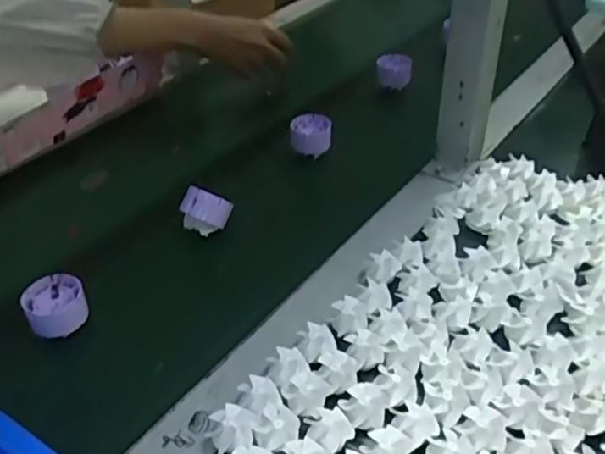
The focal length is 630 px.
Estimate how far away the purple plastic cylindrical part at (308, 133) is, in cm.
72.7
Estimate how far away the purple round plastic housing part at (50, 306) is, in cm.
51.5
